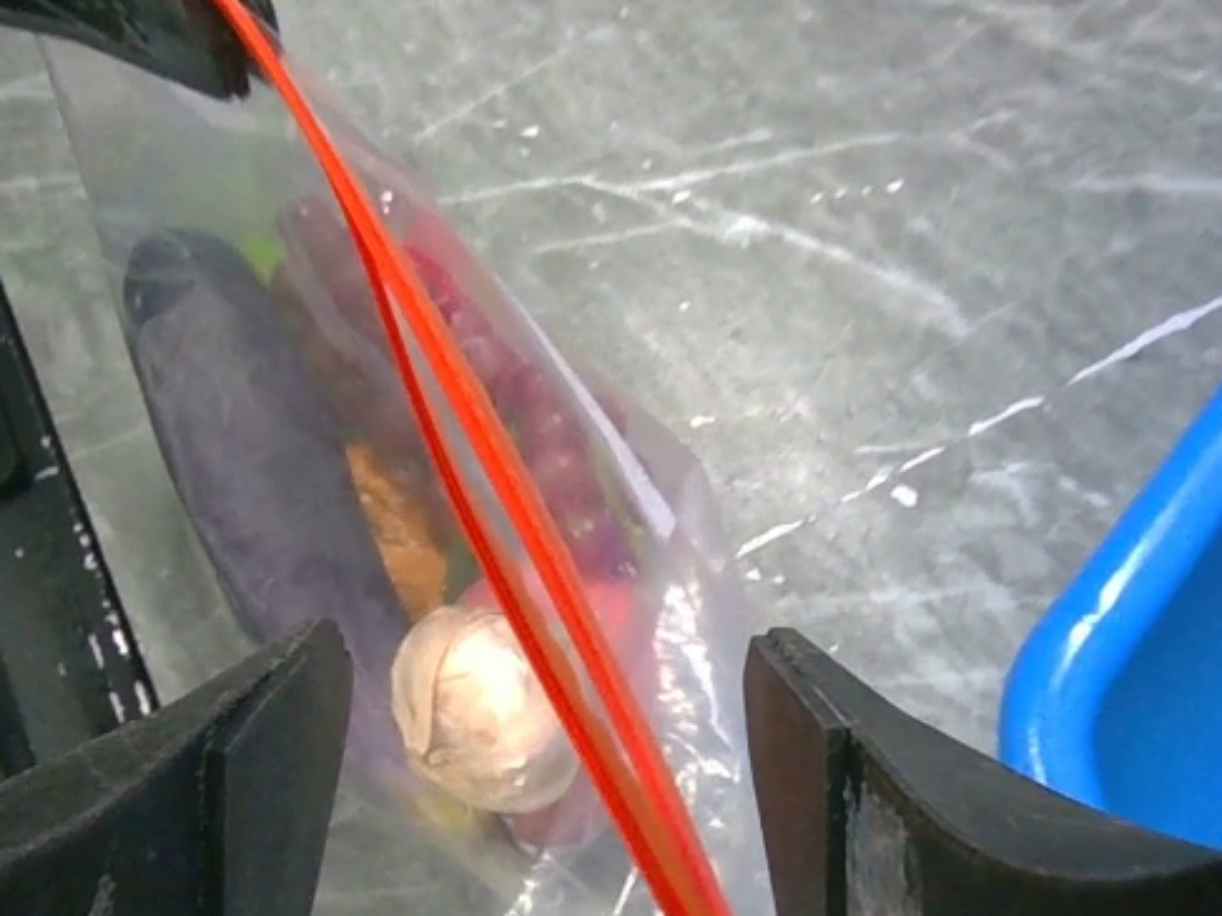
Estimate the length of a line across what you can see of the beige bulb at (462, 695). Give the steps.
True size ≈ 4.8 cm
Endpoints: (425, 621), (520, 812)
Size in pixels = sqrt((520 - 425)^2 + (812 - 621)^2) = 213 px
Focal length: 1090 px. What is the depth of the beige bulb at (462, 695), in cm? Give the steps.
Depth = focal length * true size / size in pixels = 1090 * 4.8 / 213 = 24.6 cm
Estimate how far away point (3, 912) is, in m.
0.061
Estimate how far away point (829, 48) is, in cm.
44.6
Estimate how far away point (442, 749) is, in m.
0.237
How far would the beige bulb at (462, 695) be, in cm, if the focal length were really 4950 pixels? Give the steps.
Depth = focal length * true size / size in pixels = 4950 * 4.8 / 213 = 111.5 cm
